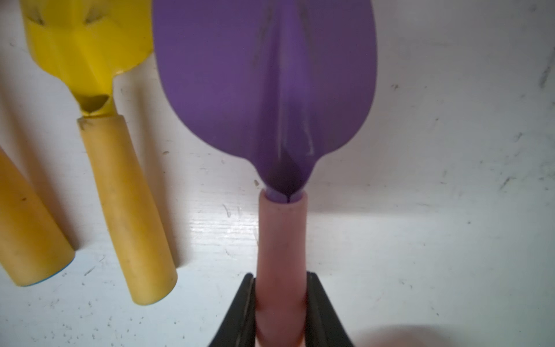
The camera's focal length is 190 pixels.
(1) Which side edge of the image does the wooden handle near 131,216 manage to be nearer to than the pink handle near 280,324, right or left?
A. left
B. right
Solution: A
(2) If the pink handle near 280,324 were in the middle of the frame, which direction, left or right, would the camera turn to put the yellow shovel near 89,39 there instead?
A. left
B. right
Solution: A
(3) If the gripper is at the image centre, which way, left or right, must it move in the image to reach the yellow shovel?
A. right
B. left
Solution: B
